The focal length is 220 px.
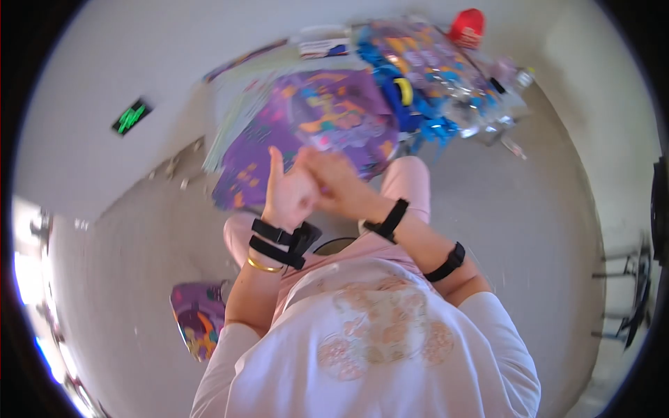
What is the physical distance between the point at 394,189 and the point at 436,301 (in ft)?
1.324

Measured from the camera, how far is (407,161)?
60.2 centimetres

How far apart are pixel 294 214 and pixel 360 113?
0.523m

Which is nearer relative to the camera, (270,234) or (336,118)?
(270,234)

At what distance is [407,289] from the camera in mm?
227

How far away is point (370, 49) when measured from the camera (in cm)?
78.1

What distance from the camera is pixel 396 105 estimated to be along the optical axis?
65.1 centimetres

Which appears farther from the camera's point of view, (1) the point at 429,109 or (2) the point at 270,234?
(1) the point at 429,109

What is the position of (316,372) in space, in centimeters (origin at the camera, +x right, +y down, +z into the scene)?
(-2.3, 14.3, 15.0)

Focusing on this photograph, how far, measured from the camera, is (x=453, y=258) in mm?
302

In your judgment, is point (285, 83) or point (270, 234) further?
point (285, 83)

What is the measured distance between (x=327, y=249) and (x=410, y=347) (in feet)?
1.624

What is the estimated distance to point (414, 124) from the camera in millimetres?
690

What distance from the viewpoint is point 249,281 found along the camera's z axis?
0.316 metres

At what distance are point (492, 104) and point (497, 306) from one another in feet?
2.693

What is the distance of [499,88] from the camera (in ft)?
2.503

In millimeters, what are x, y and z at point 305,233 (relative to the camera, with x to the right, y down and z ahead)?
(-62, 37, 362)

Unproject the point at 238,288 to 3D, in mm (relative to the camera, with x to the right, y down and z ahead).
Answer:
(-173, 130, 313)

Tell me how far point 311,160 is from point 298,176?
4.1 cm

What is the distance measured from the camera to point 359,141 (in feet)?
2.207

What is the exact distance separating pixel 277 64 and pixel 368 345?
1.055m
